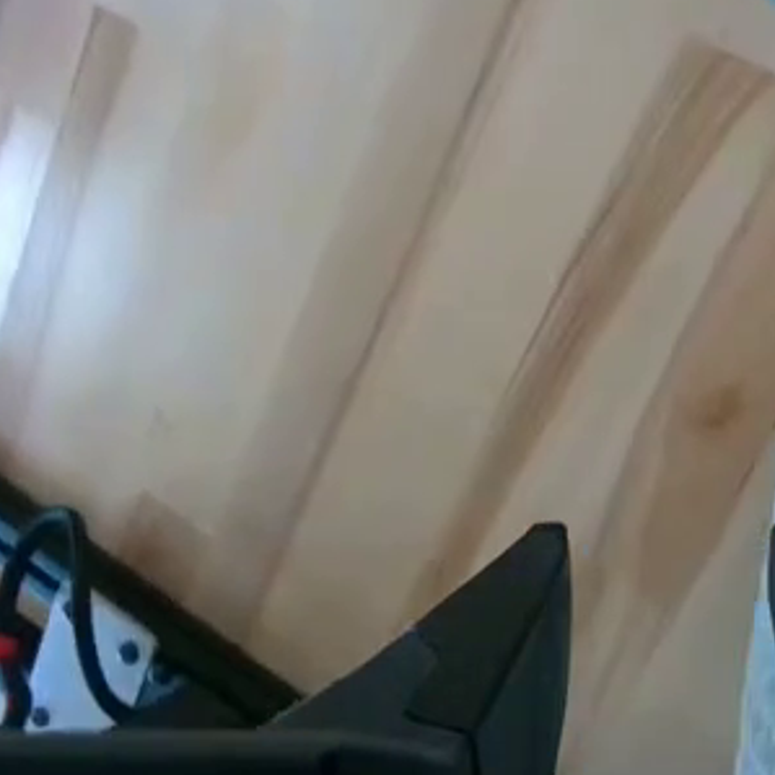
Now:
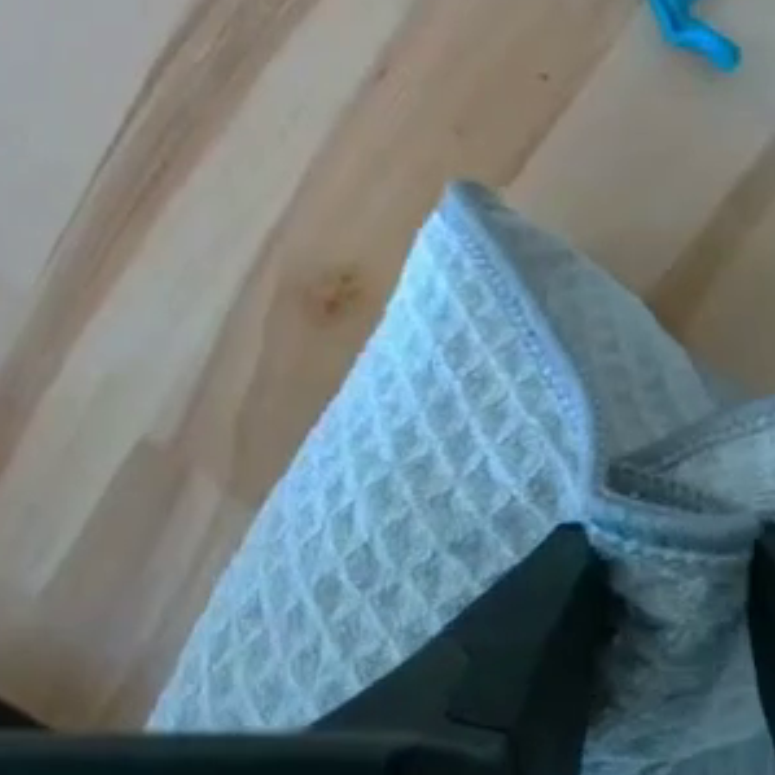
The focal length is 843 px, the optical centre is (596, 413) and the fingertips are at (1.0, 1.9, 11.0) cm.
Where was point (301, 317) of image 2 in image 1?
[692, 436]
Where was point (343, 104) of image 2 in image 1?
[718, 256]
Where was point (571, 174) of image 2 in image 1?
out of view
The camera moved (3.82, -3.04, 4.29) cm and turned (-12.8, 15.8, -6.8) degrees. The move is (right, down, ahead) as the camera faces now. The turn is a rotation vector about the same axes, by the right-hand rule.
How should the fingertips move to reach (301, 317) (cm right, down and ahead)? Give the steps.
Match in image 1: (692, 436)
Lens distortion: small
Corrected for the turn = (692, 436) rotated by (12.8, -15.8, 6.8) degrees = (465, 242)
Shift in x = 465 − 301 = 164 px
Pixels from centre = 465 − 596 = -131 px
Depth = (focal length × move right − pixels from centre × move ahead) / shift = (843 × 3.82 − (-131) × 4.29) / 164 = (3220.26 − (-561.99)) / 164 = 3782.25 / 164 = 23.1 cm
Right of the camera = (x − centre x) × depth / focal length = (301 − 596) × 23.1 / 843 = -8.1 cm
Down from the camera = (y − centre y) × depth / focal length = (317 − 413) × 23.1 / 843 = -2.6 cm
Offset = (right, down, depth) − fingertips = (-8.1, -2.6, 23.1) − (1.0, 1.9, 11.0) = (-9.1, -4.5, 12.1) cm
Would closing now pinch that exact spot? no
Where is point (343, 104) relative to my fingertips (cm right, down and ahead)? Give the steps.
Match in image 1: (718, 256)
Lens distortion: small
Corrected for the turn = (718, 256) rotated by (12.8, -15.8, 6.8) degrees = (515, 53)
Shift in x = 515 − 343 = 172 px
Pixels from centre = 515 − 596 = -81 px
Depth = (focal length × move right − pixels from centre × move ahead) / shift = (843 × 3.82 − (-81) × 4.29) / 172 = (3220.26 − (-347.49)) / 172 = 3567.75 / 172 = 20.7 cm
Right of the camera = (x − centre x) × depth / focal length = (343 − 596) × 20.7 / 843 = -6.2 cm
Down from the camera = (y − centre y) × depth / focal length = (104 − 413) × 20.7 / 843 = -7.6 cm
Offset = (right, down, depth) − fingertips = (-6.2, -7.6, 20.7) − (1.0, 1.9, 11.0) = (-7.2, -9.5, 9.7) cm
Would closing now pinch that exact spot? no
